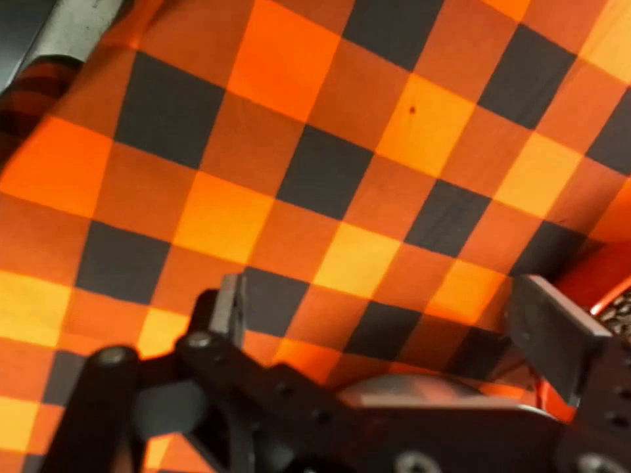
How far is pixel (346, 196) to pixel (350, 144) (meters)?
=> approximately 0.028 m
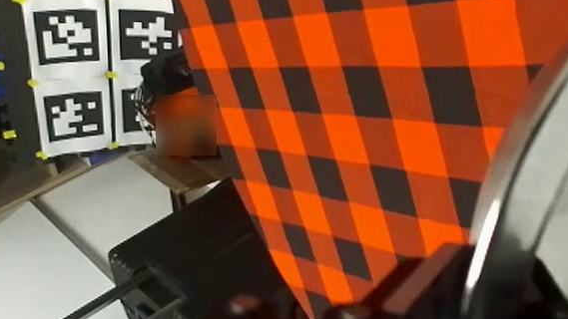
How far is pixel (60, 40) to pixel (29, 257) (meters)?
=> approximately 0.907 m
